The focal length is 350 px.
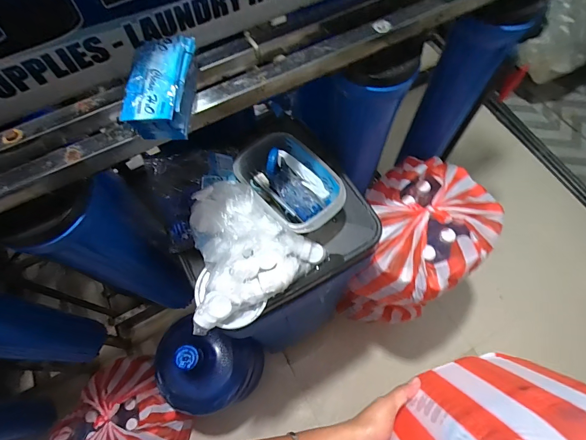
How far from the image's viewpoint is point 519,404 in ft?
1.048

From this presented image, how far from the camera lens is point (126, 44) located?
1.323 feet

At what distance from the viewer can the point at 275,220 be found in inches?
20.27

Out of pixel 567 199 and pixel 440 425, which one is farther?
pixel 567 199

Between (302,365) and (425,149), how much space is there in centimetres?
83.7

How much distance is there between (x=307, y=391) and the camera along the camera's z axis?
1196 mm

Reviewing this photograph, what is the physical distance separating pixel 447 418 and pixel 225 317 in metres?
0.300

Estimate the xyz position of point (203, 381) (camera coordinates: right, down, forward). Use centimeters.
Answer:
(-23.6, 42.4, 90.8)

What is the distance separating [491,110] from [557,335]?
3.275 ft

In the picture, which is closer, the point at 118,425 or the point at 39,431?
the point at 118,425

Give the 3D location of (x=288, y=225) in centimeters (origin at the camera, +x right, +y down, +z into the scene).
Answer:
(-0.6, 0.9, 51.1)

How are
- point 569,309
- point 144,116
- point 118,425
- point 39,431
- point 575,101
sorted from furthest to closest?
point 575,101 > point 569,309 > point 39,431 > point 118,425 > point 144,116

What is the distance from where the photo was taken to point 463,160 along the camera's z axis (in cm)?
165.0

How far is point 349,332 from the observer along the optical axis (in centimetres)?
129.2

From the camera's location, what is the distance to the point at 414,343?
4.173 ft

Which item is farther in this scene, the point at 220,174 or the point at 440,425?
the point at 220,174

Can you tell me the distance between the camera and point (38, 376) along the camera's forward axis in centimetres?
118.8

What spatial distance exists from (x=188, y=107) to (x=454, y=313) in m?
1.233

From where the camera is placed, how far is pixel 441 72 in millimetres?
679

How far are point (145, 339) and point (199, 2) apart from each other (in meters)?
1.258

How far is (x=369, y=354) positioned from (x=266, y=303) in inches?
35.55

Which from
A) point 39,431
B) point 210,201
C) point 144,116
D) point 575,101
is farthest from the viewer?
point 575,101

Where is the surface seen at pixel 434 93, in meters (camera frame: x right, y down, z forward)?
(0.294, -0.263, 0.716)
